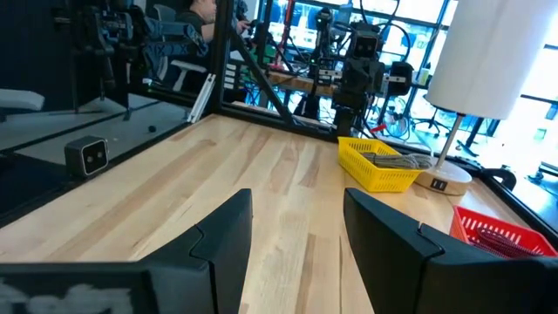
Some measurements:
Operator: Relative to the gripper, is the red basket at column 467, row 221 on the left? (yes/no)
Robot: No
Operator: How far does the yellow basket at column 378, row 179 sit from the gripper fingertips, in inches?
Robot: Roughly 17.4 inches
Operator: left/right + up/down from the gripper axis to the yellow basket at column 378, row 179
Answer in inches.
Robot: Right 6.9 inches, down 6.5 inches
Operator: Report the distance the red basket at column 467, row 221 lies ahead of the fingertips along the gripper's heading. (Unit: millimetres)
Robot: Roughly 248 millimetres
